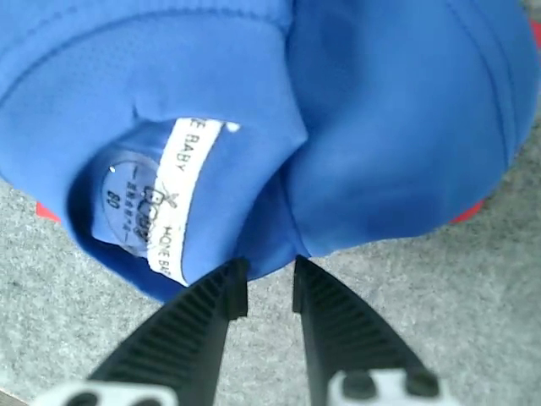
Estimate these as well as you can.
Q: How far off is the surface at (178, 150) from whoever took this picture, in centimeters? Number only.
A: 9.4
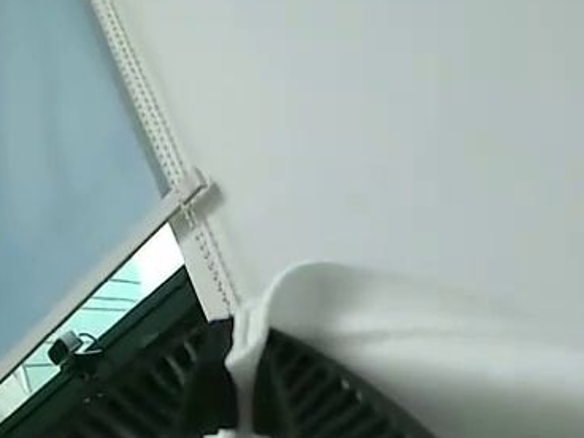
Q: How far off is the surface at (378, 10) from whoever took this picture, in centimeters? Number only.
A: 64.4
